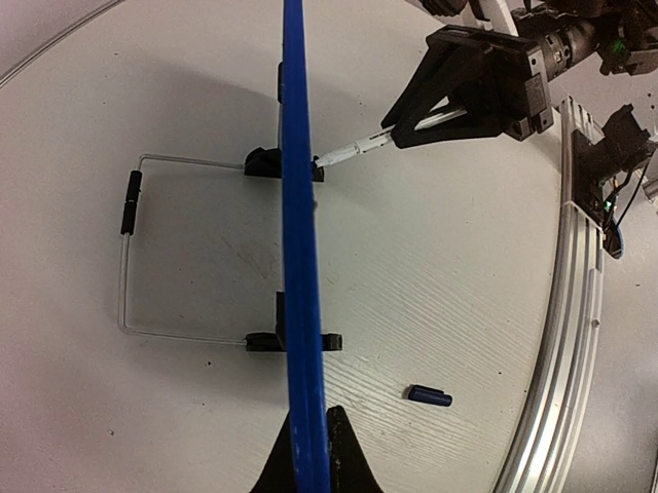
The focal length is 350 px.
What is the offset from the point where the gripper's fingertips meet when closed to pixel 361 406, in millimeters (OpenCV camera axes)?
(33, 83, 167)

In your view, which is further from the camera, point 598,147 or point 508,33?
point 598,147

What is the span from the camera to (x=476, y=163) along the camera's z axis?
0.405 meters

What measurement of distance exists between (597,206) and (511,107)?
39.7 centimetres

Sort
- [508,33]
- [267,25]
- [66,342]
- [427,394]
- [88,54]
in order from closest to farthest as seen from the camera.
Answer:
[508,33] < [66,342] < [427,394] < [88,54] < [267,25]

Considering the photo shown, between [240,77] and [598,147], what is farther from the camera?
[598,147]

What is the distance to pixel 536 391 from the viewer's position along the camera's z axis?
30.3cm

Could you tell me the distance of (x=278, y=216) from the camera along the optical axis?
30.6 centimetres

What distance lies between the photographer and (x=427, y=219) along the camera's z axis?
0.349 metres

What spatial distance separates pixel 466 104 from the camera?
0.219 m

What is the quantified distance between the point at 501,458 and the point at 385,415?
146 mm

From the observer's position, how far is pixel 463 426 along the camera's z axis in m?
0.275

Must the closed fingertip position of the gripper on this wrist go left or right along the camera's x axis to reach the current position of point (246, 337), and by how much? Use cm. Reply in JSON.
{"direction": "left", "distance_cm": 5.7}

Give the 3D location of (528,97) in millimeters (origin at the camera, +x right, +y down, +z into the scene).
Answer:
(132, -90, 182)

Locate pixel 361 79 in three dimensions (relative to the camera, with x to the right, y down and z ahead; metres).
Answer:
(0.051, -0.201, 0.406)

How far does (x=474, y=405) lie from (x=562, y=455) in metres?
0.152

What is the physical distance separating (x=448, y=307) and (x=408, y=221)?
0.308ft

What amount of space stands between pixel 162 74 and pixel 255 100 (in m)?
0.113

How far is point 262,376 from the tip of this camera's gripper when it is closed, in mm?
172

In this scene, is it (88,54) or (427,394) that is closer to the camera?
(427,394)

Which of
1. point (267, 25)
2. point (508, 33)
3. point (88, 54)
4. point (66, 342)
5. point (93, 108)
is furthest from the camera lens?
point (267, 25)

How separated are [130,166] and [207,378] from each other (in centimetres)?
19.9

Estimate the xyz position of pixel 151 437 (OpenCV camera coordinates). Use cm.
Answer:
(-12.5, 14.6, 21.1)

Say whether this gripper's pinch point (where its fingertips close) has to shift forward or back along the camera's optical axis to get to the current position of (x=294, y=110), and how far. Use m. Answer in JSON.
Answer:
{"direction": "back", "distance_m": 0.025}

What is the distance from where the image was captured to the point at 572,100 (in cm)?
55.1

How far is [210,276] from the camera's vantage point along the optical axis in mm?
270

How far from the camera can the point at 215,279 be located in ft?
0.887
